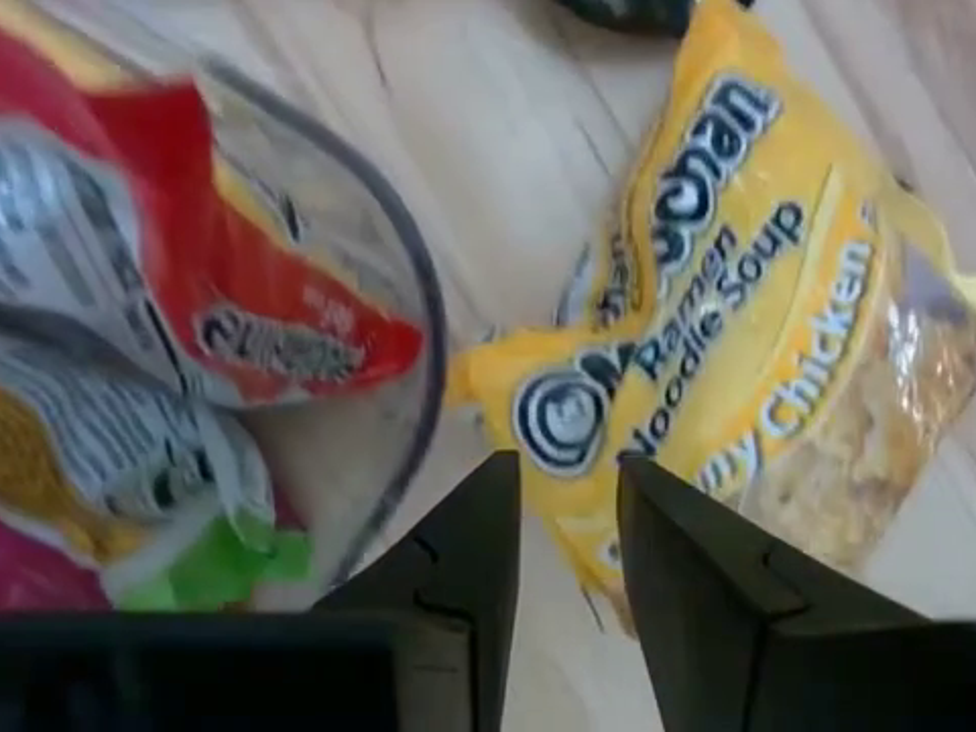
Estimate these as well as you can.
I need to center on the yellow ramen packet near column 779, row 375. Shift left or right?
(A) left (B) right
B
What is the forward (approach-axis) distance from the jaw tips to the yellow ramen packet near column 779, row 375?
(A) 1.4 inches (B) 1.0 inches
A
